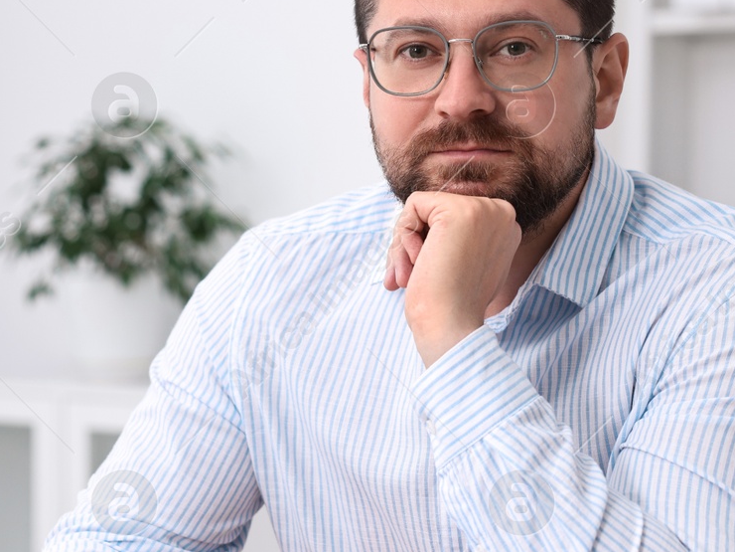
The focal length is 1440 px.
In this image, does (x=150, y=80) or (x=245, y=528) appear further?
(x=150, y=80)

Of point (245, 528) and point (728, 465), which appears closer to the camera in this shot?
point (728, 465)

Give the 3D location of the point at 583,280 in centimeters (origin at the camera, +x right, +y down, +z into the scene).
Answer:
(20, 0, 131)

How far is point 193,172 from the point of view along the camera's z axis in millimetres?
2991

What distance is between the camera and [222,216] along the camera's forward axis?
2962 millimetres

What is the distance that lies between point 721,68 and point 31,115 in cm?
154

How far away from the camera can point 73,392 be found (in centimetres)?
283

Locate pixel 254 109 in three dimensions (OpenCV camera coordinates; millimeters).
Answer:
(-236, -347, 3008)

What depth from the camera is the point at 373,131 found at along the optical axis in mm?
1358

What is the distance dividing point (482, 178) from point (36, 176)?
1.79 meters

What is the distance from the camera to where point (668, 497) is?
43.1 inches

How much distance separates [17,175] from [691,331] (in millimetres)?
2387

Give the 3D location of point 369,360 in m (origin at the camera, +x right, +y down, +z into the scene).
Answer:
(0.00, 0.08, 1.36)

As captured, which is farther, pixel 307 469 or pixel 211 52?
pixel 211 52

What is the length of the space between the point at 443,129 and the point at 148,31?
6.45 feet

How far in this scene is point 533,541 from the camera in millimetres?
1045

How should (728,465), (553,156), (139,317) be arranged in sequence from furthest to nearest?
(139,317) → (553,156) → (728,465)

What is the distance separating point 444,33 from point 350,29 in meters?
1.57

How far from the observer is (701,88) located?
3063mm

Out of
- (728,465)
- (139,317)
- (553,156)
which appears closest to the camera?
(728,465)

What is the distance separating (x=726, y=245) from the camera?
1.28 m

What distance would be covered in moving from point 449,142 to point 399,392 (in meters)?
0.23

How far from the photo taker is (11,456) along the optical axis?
9.69 feet
